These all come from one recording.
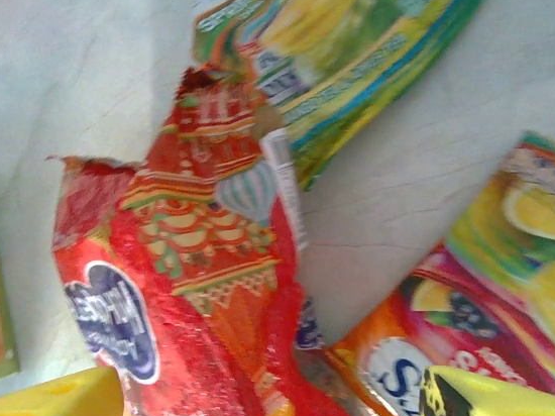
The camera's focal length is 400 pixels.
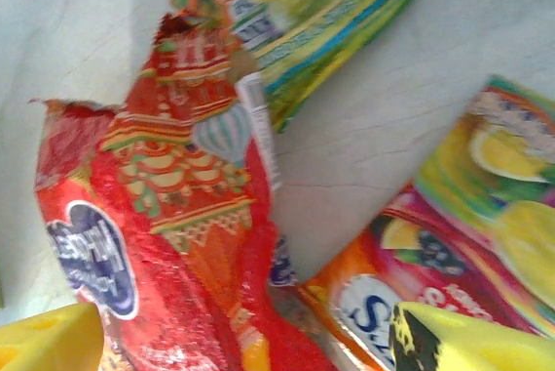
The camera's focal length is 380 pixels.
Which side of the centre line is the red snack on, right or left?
Left.
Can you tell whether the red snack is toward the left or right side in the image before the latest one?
Left.
